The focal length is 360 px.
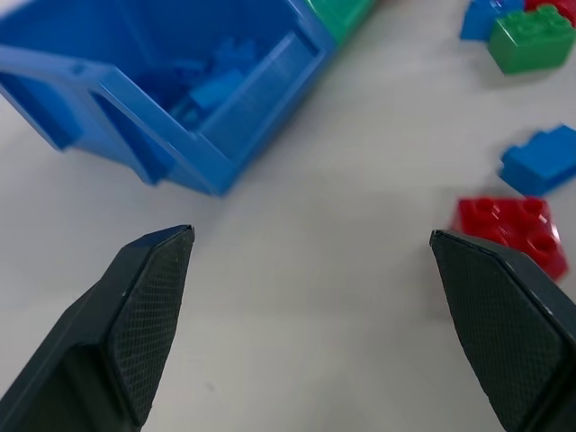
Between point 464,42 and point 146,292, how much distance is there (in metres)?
0.253

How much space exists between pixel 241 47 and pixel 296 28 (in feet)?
0.134

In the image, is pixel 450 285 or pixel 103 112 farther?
pixel 103 112

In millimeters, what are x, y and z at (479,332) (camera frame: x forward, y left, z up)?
(77, -42, -26)

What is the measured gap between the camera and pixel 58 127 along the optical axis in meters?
0.218

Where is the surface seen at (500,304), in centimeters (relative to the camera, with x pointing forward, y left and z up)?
(7.1, -4.3, -1.8)

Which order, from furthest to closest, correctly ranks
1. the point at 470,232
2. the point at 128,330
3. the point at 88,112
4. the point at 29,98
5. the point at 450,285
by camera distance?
the point at 29,98 → the point at 88,112 → the point at 470,232 → the point at 450,285 → the point at 128,330

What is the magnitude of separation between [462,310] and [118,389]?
0.076 m

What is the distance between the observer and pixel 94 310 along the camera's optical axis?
0.061 m

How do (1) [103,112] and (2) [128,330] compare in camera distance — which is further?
(1) [103,112]

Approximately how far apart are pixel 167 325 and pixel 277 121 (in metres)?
0.124

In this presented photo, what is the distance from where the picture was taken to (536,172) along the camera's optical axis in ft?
0.479

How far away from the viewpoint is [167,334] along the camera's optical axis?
81mm

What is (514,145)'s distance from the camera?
0.515 ft

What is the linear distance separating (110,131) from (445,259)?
0.154 meters

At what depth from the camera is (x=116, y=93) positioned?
13.9 centimetres

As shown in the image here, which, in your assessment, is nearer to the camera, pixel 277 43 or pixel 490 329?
pixel 490 329

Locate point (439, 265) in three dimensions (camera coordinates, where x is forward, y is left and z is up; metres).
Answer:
(0.101, -0.043, -0.014)

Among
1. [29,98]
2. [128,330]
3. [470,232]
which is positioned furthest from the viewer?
[29,98]

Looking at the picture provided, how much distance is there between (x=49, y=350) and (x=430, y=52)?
0.256 m

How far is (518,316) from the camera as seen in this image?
0.066 m

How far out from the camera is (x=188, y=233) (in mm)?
100

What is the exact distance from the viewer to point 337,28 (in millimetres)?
204
